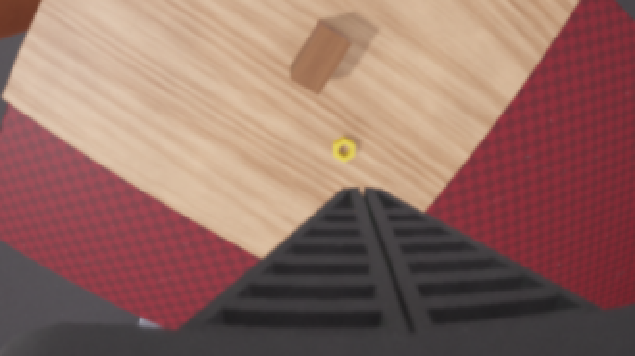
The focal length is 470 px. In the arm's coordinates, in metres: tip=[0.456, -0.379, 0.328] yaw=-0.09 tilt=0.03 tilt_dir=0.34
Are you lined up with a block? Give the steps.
Block: pixel (318, 58)
Spot straight below the gripper: (308, 29)
Offset right in the image ≈ 0.007 m
Offset up in the image ≈ -0.016 m
Image right, in the arm's axes = (cos(yaw), sin(yaw)) = (cos(-0.09), sin(-0.09)) = (0.996, -0.090)
Image up, in the arm's axes = (-sin(yaw), cos(yaw)) = (0.090, 0.996)
Move = offset right · image right + offset up · image up = 0.007 · (0.996, -0.090) + (-0.016) · (0.090, 0.996) = (0.006, -0.017) m
Target = tip + move = (0.456, -0.379) + (0.006, -0.017) = (0.462, -0.396) m
Distance to move = √(0.006² + (-0.017)²) = 0.018 m
Lined up (within 0.02 m)? 0.018 < 0.02, so yes
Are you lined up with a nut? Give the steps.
Nut: pixel (347, 154)
Spot straight below the gripper: (308, 29)
Offset right in the image ≈ 0.037 m
Offset up in the image ≈ -0.111 m
Image right, in the arm's axes = (cos(yaw), sin(yaw)) = (cos(-0.09), sin(-0.09)) = (0.996, -0.090)
Image up, in the arm's axes = (-sin(yaw), cos(yaw)) = (0.090, 0.996)
Move = offset right · image right + offset up · image up = 0.037 · (0.996, -0.090) + (-0.111) · (0.090, 0.996) = (0.027, -0.114) m
Target = tip + move = (0.456, -0.379) + (0.027, -0.114) = (0.483, -0.493) m
Distance to move = √(0.027² + (-0.114)²) = 0.117 m
Lined up (within 0.02 m)? 0.117 ≥ 0.02, so no
